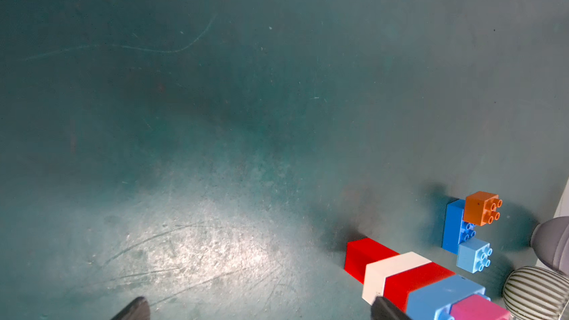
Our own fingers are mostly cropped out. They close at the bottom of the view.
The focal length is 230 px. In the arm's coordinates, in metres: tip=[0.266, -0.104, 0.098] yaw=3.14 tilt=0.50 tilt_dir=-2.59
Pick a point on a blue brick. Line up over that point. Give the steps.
Blue brick: at (474, 252)
Going straight down, the gripper lands at: (212, 235)
Gap right in the image ≈ 0.317 m
Gap up in the image ≈ -0.066 m
Image right, in the arm's axes = (cos(yaw), sin(yaw)) = (cos(3.14), sin(3.14)) = (-1.000, 0.002)
Image up, in the arm's axes = (-sin(yaw), cos(yaw)) = (-0.002, -1.000)
Move = gap right × image right + gap up × image up = 0.317 × (-1.000, 0.002) + (-0.066) × (-0.002, -1.000) = (-0.317, 0.067) m
New position = tip + move = (0.266, -0.104) + (-0.317, 0.067) = (-0.051, -0.037) m
Distance to move = √((-0.317)² + 0.067²) = 0.324 m
Lined up to begin with (within 0.02 m)? 0.324 ≥ 0.02, so no
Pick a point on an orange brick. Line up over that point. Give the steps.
Orange brick: at (483, 204)
Going straight down, the gripper lands at: (212, 235)
Gap right in the image ≈ 0.311 m
Gap up in the image ≈ -0.008 m (measured in the arm's xy plane; from this camera angle, the point appears above the landing spot)
Image right, in the arm's axes = (cos(yaw), sin(yaw)) = (cos(3.14), sin(3.14)) = (-1.000, 0.002)
Image up, in the arm's axes = (-sin(yaw), cos(yaw)) = (-0.002, -1.000)
Move = gap right × image right + gap up × image up = 0.311 × (-1.000, 0.002) + (-0.008) × (-0.002, -1.000) = (-0.311, 0.009) m
New position = tip + move = (0.266, -0.104) + (-0.311, 0.009) = (-0.045, -0.095) m
Distance to move = √((-0.311)² + 0.009²) = 0.311 m
Lined up to begin with (within 0.02 m)? 0.311 ≥ 0.02, so no
